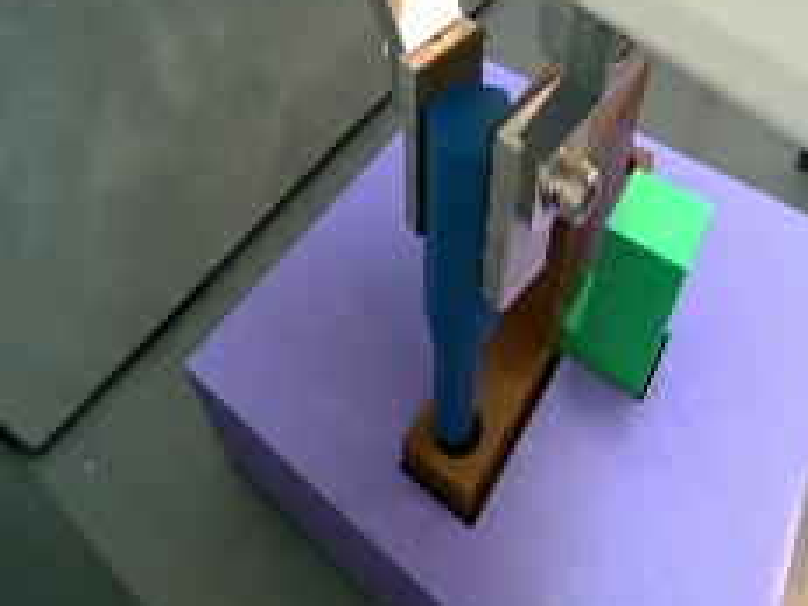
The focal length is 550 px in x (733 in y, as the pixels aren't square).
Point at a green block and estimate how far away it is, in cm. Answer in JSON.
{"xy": [641, 278], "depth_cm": 19.4}
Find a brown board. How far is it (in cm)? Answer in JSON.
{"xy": [519, 390], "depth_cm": 21.4}
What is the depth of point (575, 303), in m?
0.231
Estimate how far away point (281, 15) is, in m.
0.365
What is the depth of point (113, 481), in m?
0.269
